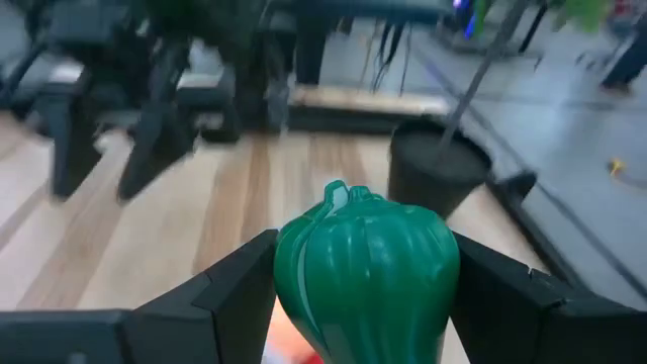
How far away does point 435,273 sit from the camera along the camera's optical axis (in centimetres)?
7.6

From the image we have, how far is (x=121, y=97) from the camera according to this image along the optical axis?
0.843ft

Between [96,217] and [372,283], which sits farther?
[96,217]

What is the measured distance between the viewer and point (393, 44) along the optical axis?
123.1 cm

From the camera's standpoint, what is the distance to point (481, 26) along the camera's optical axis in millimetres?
4190

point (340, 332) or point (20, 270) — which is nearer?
point (340, 332)

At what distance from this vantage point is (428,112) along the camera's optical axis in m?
0.644

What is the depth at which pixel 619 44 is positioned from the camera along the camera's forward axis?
3.516 metres

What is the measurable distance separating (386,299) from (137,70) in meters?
0.263

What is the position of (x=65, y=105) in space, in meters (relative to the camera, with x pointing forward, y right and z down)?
(0.249, -0.197, -0.059)

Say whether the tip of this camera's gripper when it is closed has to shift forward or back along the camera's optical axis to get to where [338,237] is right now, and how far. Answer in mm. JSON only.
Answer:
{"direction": "back", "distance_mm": 30}

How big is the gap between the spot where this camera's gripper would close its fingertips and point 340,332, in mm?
37

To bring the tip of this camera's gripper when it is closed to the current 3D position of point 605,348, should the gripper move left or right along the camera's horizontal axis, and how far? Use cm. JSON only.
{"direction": "right", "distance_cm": 3.1}

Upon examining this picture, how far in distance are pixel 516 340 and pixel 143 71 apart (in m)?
0.285

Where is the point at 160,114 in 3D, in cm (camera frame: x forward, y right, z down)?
(24.4, -12.2, -5.1)

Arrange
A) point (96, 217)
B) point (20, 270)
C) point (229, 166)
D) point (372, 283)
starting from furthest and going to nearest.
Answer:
point (229, 166) > point (96, 217) > point (20, 270) > point (372, 283)

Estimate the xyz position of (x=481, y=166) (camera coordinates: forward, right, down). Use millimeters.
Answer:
(370, 177, -19)

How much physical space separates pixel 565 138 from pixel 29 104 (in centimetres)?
321.9

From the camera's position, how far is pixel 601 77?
3811 millimetres

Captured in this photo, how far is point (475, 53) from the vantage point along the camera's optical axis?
4.047 metres

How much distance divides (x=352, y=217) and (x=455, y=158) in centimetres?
32.9

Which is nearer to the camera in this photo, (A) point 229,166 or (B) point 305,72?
(A) point 229,166

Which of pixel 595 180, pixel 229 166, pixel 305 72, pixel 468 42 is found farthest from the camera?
pixel 468 42

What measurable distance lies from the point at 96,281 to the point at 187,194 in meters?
0.133

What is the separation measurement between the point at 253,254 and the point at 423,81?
330.2 cm

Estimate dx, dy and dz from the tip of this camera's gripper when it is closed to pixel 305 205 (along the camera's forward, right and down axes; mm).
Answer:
(304, -33, 9)

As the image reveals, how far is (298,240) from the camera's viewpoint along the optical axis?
85 millimetres
